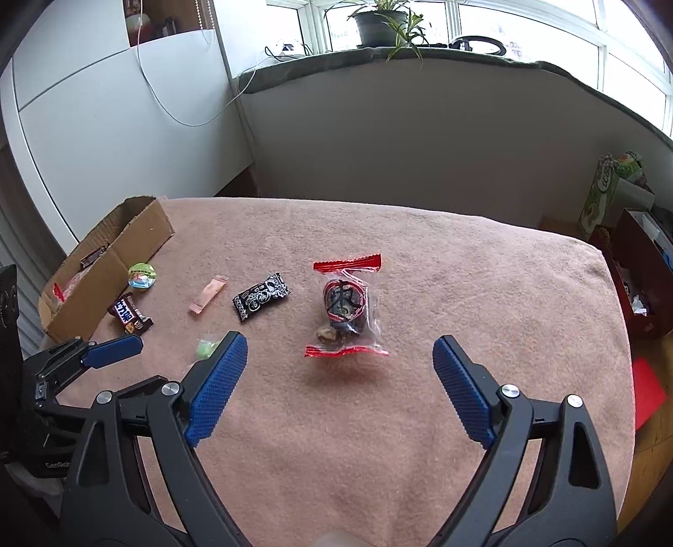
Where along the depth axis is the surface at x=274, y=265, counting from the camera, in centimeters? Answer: Approx. 25 cm.
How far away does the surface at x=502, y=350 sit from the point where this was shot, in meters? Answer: Approx. 0.15 m.
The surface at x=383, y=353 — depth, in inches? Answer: Approx. 6 in.
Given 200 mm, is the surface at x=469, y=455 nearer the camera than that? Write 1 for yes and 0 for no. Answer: 1
